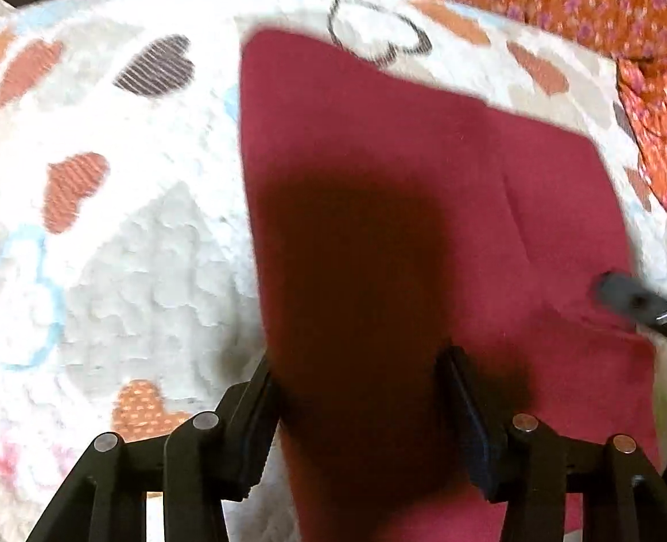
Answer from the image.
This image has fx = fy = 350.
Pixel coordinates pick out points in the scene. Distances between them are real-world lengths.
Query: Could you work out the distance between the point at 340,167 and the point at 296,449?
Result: approx 10.5 centimetres
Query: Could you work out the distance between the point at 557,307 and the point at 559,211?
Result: approx 4.7 centimetres
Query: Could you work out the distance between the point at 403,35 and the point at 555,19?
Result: approx 32.3 centimetres
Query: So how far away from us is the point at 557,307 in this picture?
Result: Around 14.5 centimetres.
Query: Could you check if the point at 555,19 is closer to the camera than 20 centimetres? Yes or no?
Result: no
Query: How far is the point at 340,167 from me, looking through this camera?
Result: 13.5 centimetres.
